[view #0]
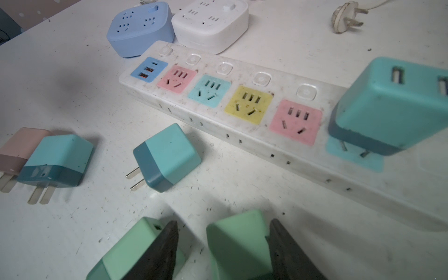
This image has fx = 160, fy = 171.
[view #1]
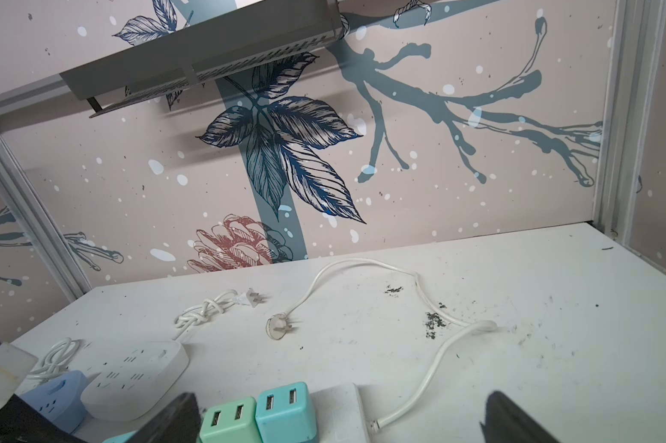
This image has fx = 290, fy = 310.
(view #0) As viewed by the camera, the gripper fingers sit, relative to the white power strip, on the left.
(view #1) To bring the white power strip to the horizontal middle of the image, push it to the right.
